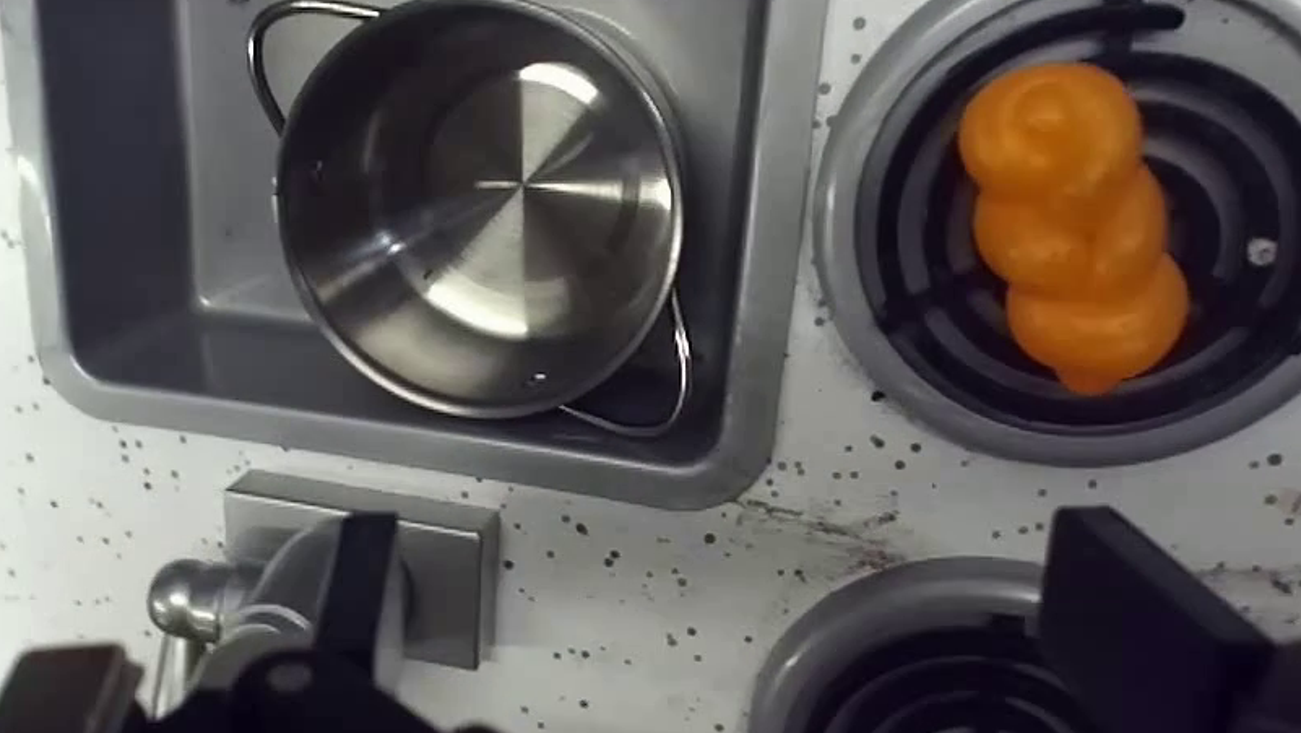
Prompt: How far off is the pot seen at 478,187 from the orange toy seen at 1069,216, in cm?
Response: It comes to 18.1cm.

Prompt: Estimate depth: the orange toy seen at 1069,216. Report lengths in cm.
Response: Roughly 26.5cm from the viewpoint.

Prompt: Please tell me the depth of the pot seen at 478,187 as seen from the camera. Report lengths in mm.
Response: Roughly 381mm from the viewpoint.

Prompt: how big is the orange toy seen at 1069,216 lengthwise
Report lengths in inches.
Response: About 3.1in.

